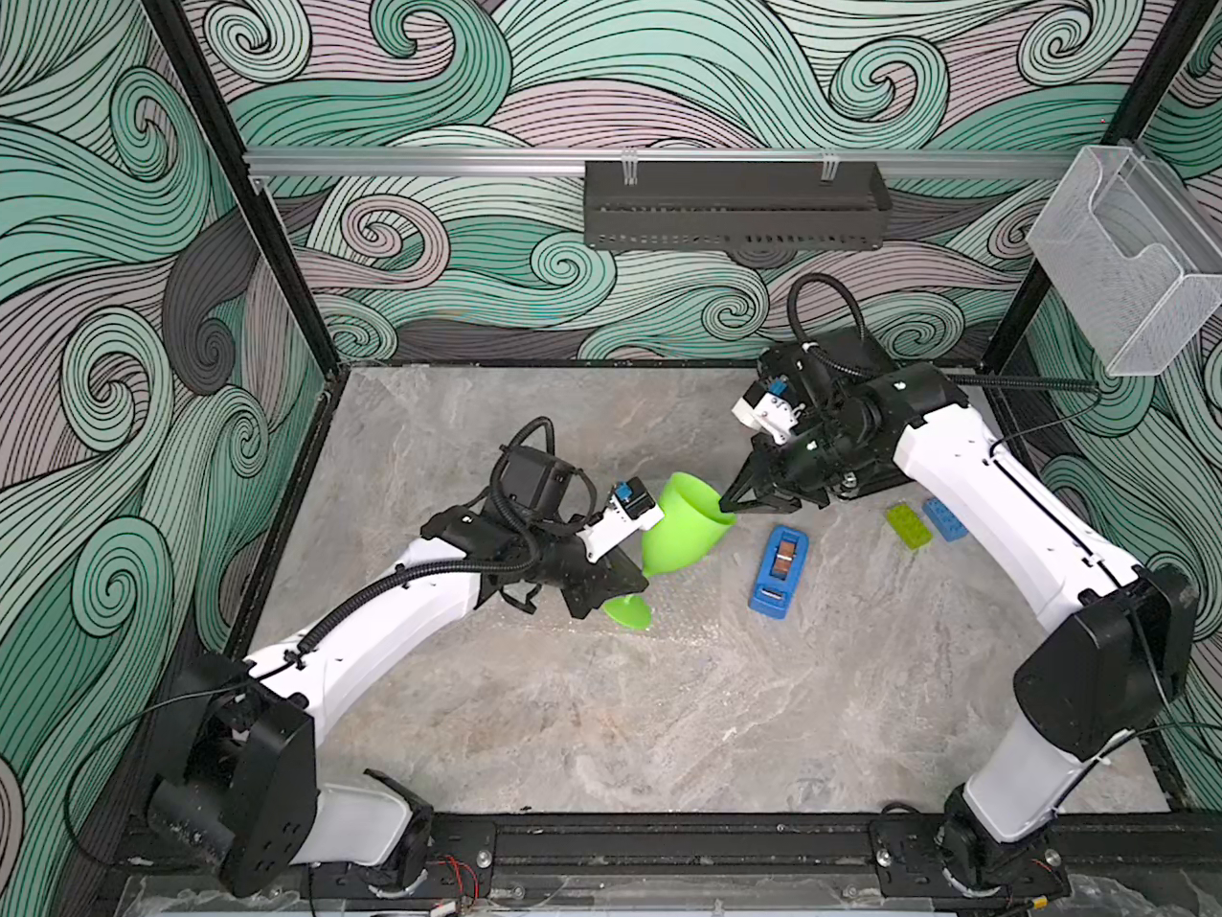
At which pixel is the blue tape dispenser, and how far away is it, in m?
(780, 566), 0.936 m
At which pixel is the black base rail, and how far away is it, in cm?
(436, 847), 75.0 cm
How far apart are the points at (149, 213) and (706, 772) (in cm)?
92.1
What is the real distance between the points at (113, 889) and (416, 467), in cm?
59.4
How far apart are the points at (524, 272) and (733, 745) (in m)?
0.767
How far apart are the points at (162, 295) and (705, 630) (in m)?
0.794
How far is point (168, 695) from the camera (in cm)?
84.9
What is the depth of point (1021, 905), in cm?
72.0
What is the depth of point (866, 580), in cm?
97.0
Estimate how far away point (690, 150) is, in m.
0.975
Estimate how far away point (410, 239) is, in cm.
109.3
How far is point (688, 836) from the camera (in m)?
0.773
